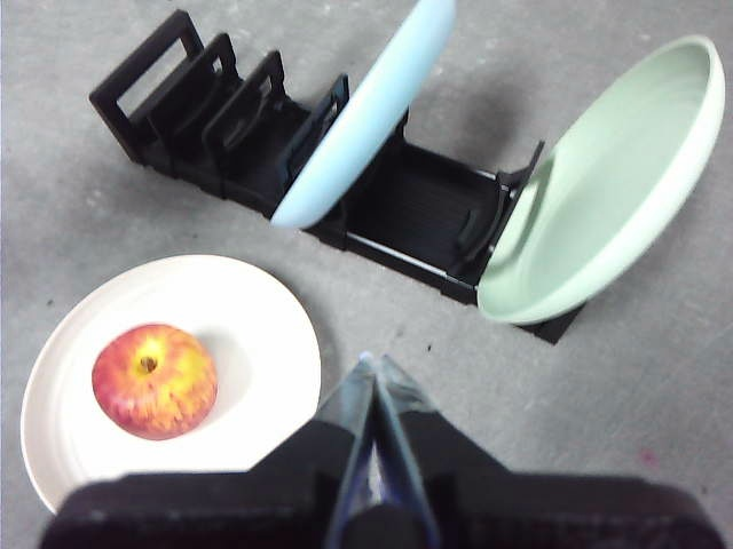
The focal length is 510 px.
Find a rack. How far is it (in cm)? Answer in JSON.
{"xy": [401, 216], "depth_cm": 43.0}
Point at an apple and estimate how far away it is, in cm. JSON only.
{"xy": [155, 380], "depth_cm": 30.5}
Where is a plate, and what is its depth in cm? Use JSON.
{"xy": [262, 332], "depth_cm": 38.0}
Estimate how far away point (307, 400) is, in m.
0.345
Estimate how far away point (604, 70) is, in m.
0.505
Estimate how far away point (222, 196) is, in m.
0.444
